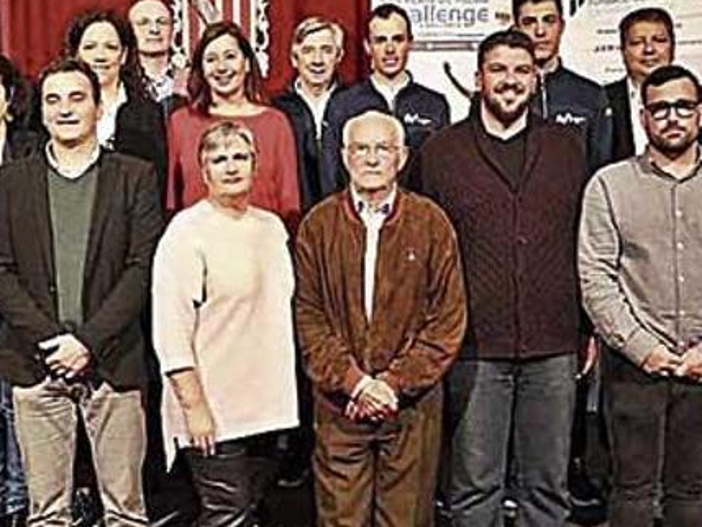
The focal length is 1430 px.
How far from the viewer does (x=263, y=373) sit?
11.9 feet

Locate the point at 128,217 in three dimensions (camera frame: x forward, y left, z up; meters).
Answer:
(3.60, 0.56, 0.12)

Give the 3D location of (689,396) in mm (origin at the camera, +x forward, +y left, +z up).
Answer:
(3756, -866, -341)

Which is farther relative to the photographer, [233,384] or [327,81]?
[327,81]

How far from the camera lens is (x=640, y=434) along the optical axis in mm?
3765

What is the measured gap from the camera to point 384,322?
3.63 m

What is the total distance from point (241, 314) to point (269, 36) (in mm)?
3026

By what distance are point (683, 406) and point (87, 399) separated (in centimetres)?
153

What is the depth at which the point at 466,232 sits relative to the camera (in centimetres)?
375

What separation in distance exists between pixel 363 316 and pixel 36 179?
2.93 ft

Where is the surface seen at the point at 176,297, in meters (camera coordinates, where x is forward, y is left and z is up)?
(3.53, 0.43, -0.09)

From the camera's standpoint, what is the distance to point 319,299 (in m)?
3.64

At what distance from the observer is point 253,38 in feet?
21.0

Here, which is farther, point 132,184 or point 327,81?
point 327,81

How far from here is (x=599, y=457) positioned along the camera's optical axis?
475cm

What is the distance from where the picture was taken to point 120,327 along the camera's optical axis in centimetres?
355

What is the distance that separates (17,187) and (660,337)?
5.51 feet

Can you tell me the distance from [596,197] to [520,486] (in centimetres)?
79

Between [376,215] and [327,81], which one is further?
[327,81]

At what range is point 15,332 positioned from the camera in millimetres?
3546

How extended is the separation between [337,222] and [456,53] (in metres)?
2.51
